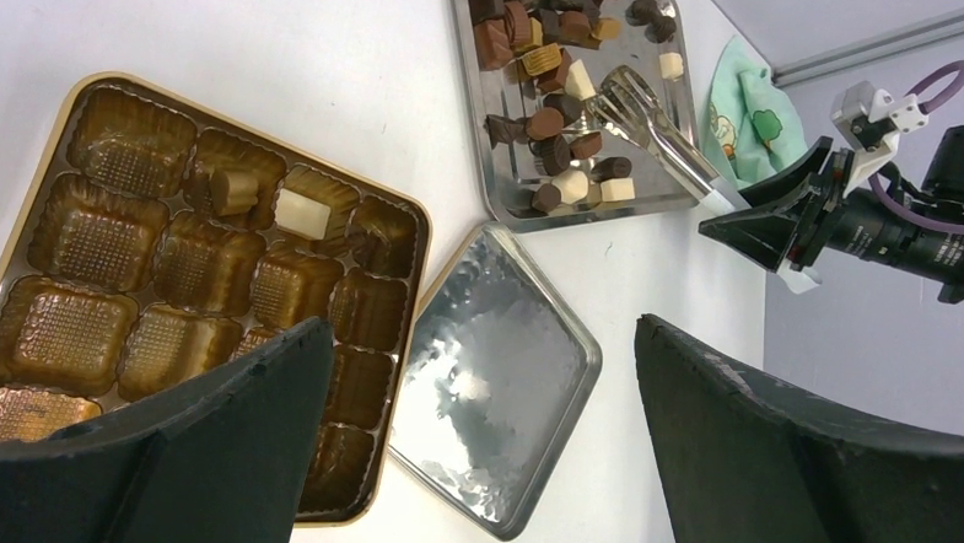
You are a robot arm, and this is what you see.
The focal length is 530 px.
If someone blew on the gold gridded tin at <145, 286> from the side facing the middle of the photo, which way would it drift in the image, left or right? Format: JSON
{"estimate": "left"}
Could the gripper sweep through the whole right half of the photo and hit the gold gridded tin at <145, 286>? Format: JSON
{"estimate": "no"}
